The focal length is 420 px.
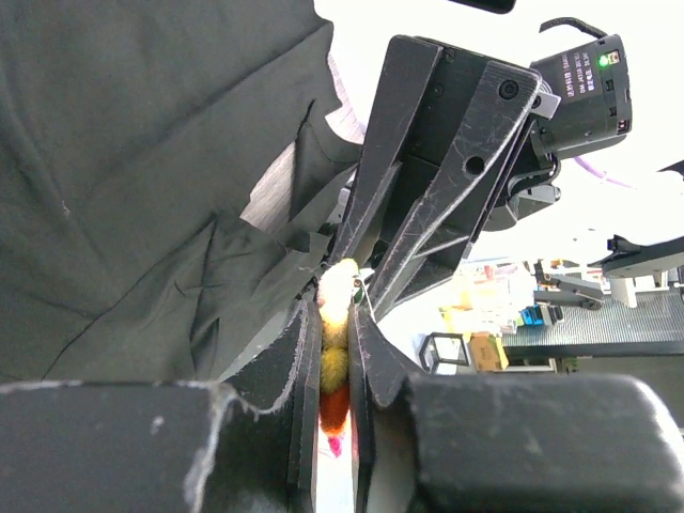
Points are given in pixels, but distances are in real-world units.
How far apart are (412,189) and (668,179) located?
0.337 meters

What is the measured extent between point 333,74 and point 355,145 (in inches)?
4.98

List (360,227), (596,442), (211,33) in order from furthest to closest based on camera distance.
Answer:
1. (211,33)
2. (360,227)
3. (596,442)

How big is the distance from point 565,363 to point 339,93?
448.8cm

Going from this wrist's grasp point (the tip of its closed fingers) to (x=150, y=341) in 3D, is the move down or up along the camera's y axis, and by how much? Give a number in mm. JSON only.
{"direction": "down", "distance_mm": 41}

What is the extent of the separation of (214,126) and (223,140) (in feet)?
0.051

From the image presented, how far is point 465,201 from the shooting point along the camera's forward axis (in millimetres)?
197

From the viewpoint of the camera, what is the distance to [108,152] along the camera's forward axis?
29.4cm

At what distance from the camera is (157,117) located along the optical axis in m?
0.337

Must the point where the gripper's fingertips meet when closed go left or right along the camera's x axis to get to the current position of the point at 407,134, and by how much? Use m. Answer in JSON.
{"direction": "right", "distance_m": 0.031}

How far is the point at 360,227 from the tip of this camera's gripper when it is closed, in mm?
41

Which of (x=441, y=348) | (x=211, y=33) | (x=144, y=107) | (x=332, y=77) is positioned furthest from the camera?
(x=441, y=348)

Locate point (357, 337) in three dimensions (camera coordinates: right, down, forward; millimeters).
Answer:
(4, 20, 108)

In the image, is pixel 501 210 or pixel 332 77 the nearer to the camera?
pixel 501 210

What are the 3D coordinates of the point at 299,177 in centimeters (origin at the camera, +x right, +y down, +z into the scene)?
(-5.2, -9.7, 50.3)

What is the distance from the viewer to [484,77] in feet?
0.556

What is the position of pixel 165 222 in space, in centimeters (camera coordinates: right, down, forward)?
(-14.0, -2.8, 32.9)

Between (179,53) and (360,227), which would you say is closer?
(360,227)

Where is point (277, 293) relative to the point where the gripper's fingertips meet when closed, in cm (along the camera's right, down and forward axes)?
(-6.0, 1.5, 26.0)

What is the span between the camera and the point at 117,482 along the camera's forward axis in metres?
0.029

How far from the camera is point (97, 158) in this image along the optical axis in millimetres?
286

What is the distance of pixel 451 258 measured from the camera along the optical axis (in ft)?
0.700

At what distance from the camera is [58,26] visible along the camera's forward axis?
0.274m

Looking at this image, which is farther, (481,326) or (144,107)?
(481,326)

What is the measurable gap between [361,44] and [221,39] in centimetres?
29.5

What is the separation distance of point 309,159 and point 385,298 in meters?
0.386

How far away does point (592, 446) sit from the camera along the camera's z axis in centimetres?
3.1
